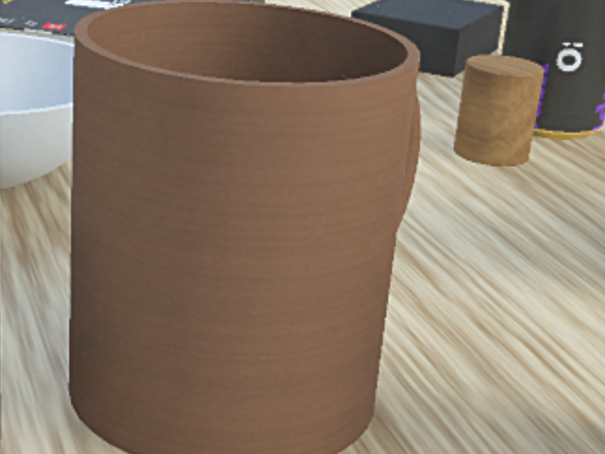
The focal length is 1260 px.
the cylinder seen at column 497, row 111 distance from viewpoint (cm): 54
the box seen at column 437, row 27 depth estimate (cm): 68
the cylinder seen at column 497, row 111 to the box seen at column 437, row 27 dist (cm): 15
straight-line distance the spot at column 602, row 198 to the spot at column 394, row 182 (cm): 24
depth difference (the spot at column 486, row 150 farther than the spot at column 284, row 66) (cm): 20
distance from camera to the spot at column 450, row 79 (cm): 68
the spot at column 292, row 79 range from camera (cm): 35
